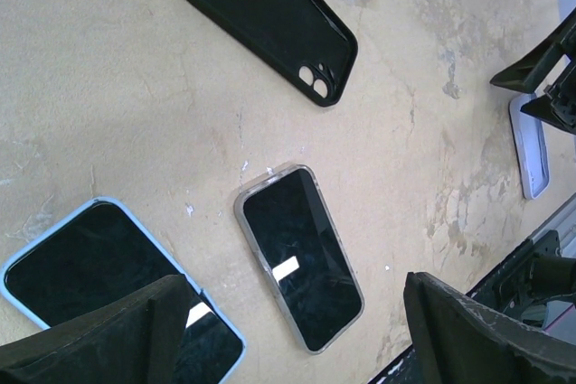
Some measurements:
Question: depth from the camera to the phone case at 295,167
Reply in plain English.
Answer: 12.3 inches.

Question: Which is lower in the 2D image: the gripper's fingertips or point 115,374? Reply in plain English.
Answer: Point 115,374 is lower in the 2D image.

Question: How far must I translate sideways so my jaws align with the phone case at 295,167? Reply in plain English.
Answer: About 0.4 inches to the left.

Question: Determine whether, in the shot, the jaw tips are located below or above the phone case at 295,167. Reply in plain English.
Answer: In the shot, the jaw tips are below the phone case at 295,167.

